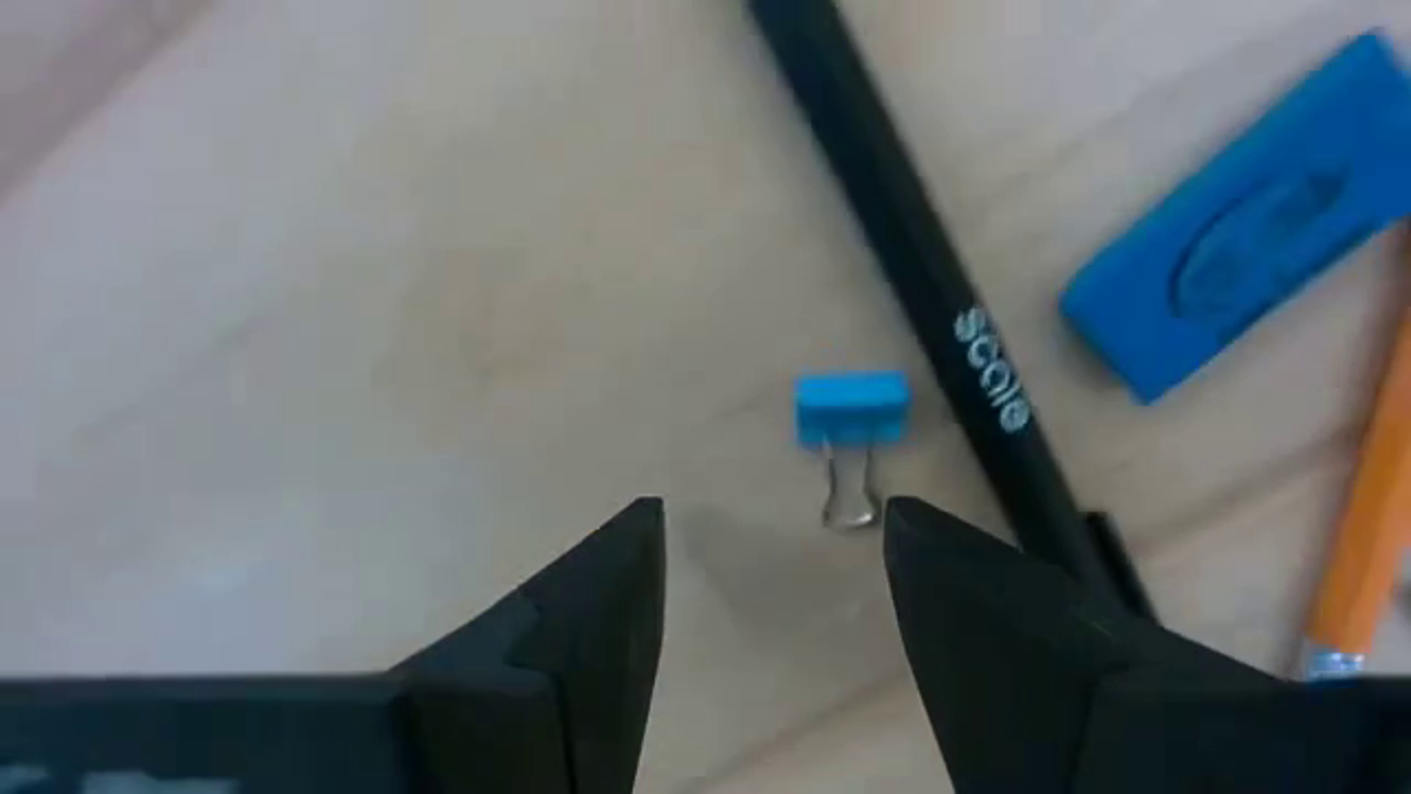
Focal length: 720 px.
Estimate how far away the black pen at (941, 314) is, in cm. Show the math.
True span ≈ 1.0 cm
Endpoints: (911, 330), (978, 295)
Span in pixels = √((978 - 911)² + (330 - 295)²) = 76 px
Distance from the camera = focal length × true span / span in pixels = 720 × 1.0 / 76 = 9.5 cm
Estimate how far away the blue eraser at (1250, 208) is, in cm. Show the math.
True span ≈ 2.1 cm
Endpoints: (1210, 159), (1309, 280)
Span in pixels = √((1309 - 1210)² + (280 - 159)²) = 156 px
Distance from the camera = focal length × true span / span in pixels = 720 × 2.1 / 156 = 9.7 cm
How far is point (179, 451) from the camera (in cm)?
11.9
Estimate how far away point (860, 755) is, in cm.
12.7
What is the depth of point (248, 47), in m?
0.100
